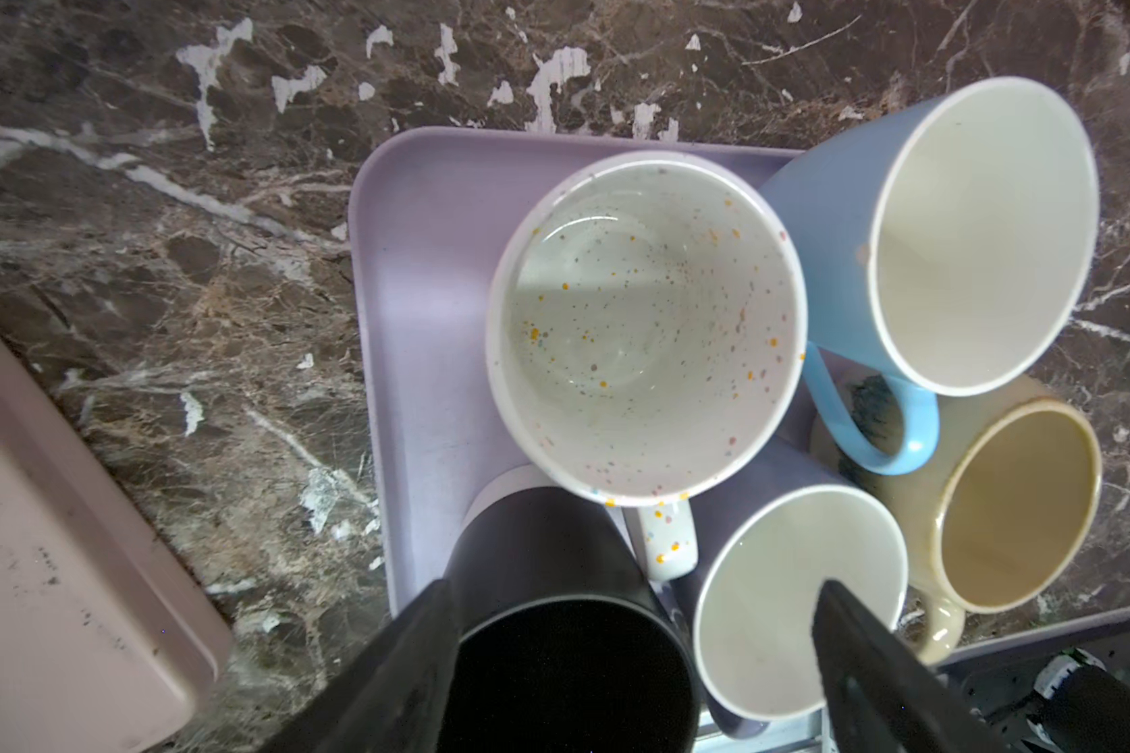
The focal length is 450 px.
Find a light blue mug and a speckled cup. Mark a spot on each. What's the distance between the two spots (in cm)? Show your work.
Light blue mug: pixel (938, 214), depth ≈ 17.5 cm
Speckled cup: pixel (645, 307), depth ≈ 21.4 cm
Difference in the image plane ≈ 11.6 cm
Depth difference = 21.4 − 17.5 = 3.9 cm
Straight-line distance = √(difference in the image plane² + depth difference²) = √(11.6² + 3.9²) = 12.2 cm
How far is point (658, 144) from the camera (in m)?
0.20
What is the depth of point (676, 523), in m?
0.14
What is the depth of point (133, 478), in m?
0.18
